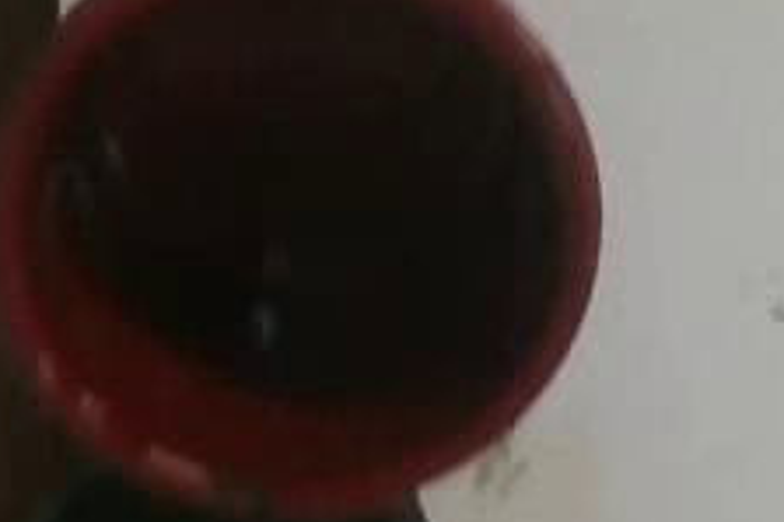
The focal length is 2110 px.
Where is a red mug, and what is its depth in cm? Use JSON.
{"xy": [292, 176], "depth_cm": 40.3}
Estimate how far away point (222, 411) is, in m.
0.39
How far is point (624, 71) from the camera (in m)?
0.70
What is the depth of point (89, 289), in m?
0.39
